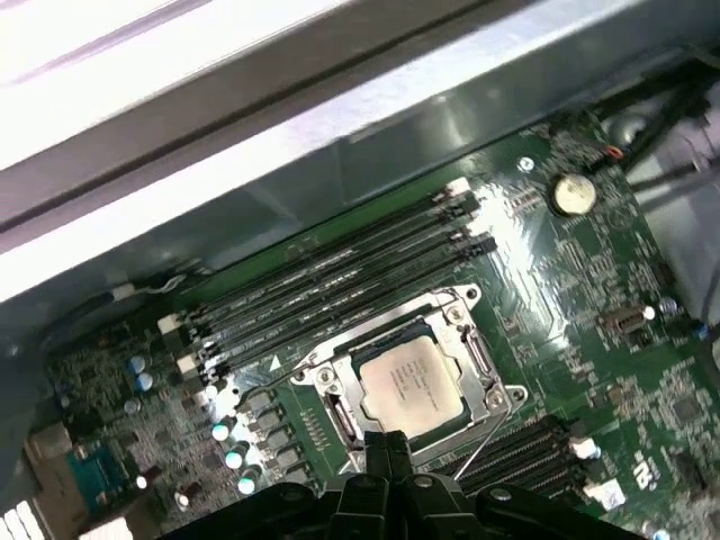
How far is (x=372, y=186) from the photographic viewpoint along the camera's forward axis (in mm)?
199

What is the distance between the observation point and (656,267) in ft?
0.720

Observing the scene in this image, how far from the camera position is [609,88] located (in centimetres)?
22.7

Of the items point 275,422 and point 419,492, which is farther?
point 275,422

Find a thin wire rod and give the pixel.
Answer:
(487, 439)

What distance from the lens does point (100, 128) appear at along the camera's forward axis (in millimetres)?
69

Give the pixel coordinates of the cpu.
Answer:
(410, 383)

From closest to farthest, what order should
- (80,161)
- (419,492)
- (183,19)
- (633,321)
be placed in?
(80,161)
(419,492)
(633,321)
(183,19)

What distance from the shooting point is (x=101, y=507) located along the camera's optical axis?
208mm

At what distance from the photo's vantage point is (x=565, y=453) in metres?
0.212

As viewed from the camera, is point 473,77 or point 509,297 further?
point 509,297

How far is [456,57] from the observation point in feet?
0.234

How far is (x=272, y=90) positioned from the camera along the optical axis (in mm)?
69

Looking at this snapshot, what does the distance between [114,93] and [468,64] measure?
0.760ft

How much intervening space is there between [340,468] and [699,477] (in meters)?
0.178

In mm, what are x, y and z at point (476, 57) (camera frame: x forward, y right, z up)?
(71, 19, 35)

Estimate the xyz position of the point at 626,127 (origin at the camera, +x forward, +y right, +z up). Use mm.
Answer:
(237, 143, 80)

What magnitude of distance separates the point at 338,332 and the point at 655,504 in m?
0.183

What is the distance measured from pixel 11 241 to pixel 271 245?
0.149m
